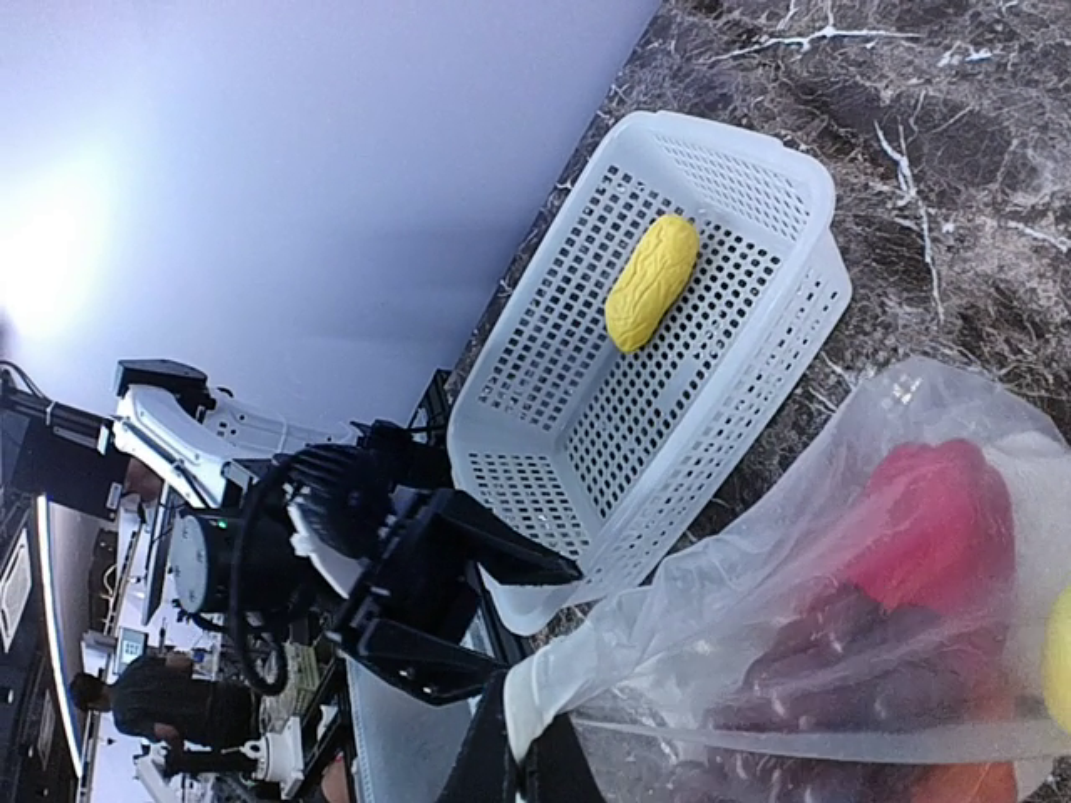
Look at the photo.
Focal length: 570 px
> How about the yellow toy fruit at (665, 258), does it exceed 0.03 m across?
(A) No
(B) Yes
B
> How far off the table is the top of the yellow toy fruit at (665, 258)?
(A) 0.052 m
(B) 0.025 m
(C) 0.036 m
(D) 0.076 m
A
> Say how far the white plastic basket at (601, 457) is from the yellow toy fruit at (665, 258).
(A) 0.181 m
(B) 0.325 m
A
